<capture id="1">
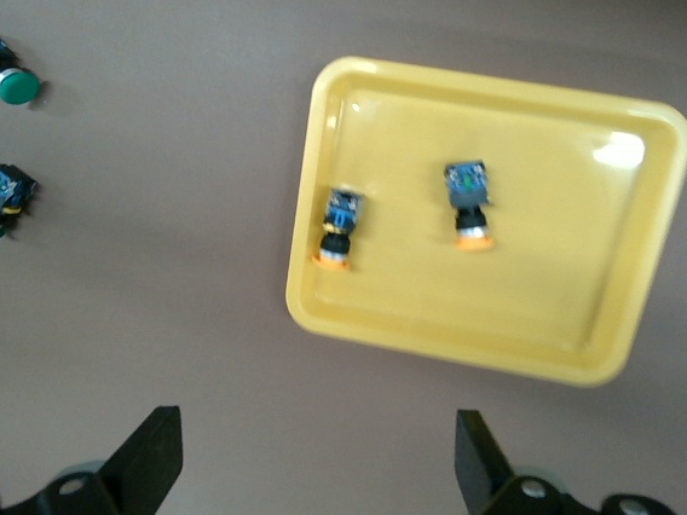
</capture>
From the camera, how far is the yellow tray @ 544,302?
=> 46.5 centimeters.
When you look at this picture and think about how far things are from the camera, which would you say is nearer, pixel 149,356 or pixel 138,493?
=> Pixel 138,493.
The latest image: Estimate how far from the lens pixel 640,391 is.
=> 47.1 centimeters.
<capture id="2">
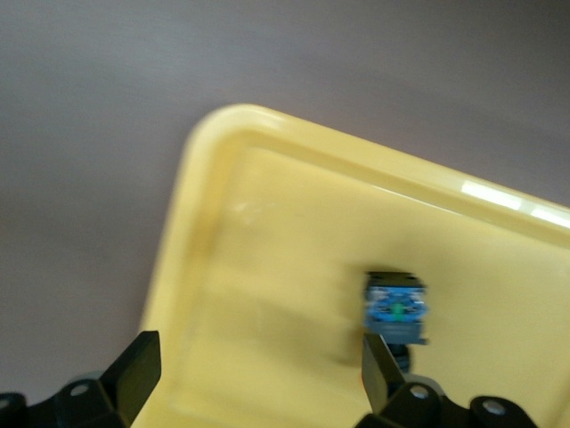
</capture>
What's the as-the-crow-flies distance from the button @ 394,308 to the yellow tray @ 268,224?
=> 9.9 centimeters.
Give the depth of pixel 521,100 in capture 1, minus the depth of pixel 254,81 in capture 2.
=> 18.8 centimeters.
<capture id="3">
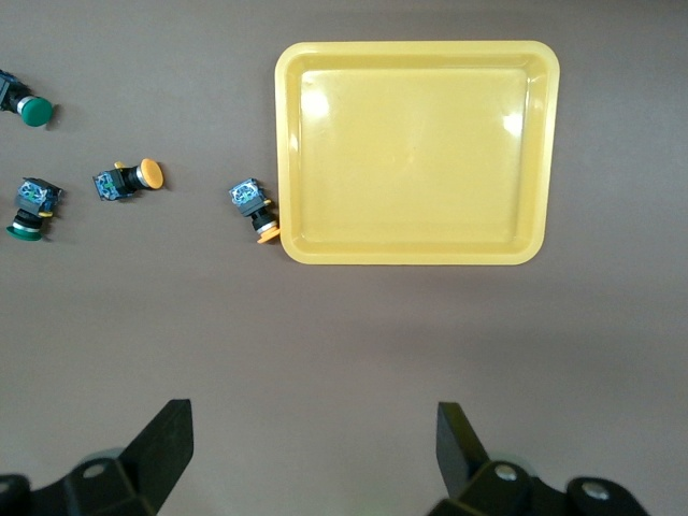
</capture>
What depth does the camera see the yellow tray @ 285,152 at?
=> 51.0 centimeters.
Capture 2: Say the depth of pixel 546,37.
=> 20.9 centimeters.
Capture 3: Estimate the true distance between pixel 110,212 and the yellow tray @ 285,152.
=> 26.2 centimeters.
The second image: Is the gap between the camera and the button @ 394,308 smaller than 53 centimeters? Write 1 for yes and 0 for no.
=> 1
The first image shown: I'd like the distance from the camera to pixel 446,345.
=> 47.0 centimeters.
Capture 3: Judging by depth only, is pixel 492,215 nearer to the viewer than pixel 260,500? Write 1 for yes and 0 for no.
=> 1
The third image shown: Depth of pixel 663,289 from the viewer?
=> 56.2 centimeters.
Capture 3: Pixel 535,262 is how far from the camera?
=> 55.9 centimeters.
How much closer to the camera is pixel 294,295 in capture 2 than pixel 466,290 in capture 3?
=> 32.0 centimeters.
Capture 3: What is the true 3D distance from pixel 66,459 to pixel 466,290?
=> 67.0 centimeters.
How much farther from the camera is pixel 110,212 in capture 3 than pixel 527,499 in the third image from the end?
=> 46.3 centimeters.
